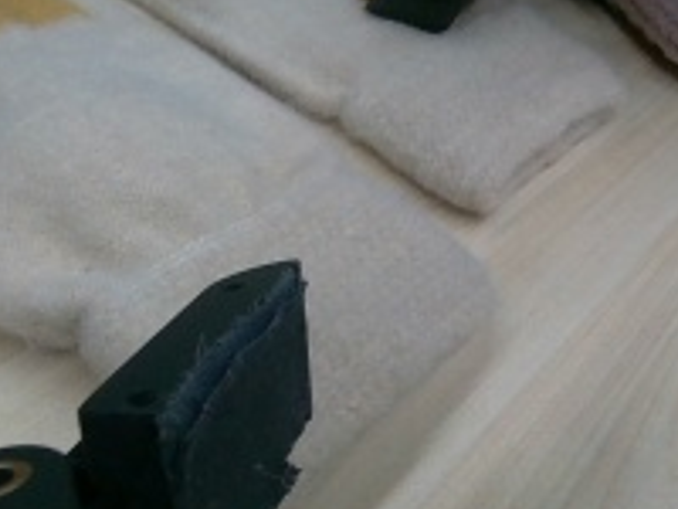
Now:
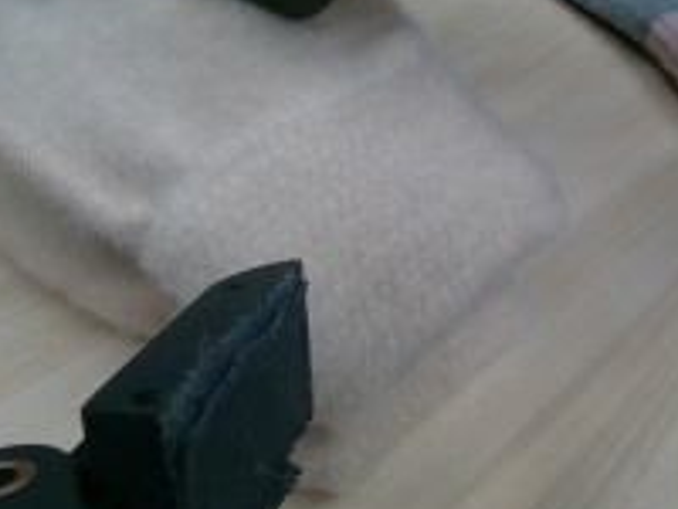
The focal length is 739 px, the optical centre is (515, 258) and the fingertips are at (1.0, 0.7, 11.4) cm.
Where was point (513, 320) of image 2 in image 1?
[476, 303]
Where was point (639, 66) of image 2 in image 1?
[603, 21]
